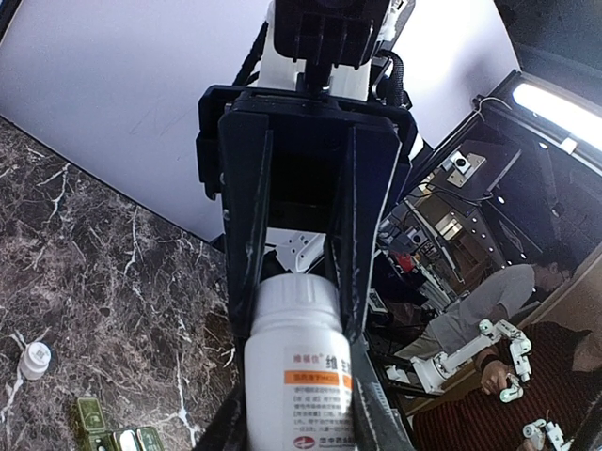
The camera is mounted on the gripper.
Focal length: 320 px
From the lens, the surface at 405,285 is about three thousand six hundred thirty-five millimetres away.
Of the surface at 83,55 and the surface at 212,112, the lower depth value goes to the surface at 212,112.
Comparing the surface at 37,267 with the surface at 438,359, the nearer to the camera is the surface at 37,267.
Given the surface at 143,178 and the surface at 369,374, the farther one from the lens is the surface at 369,374.
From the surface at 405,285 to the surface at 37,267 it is three thousand seven hundred fifty-three millimetres.
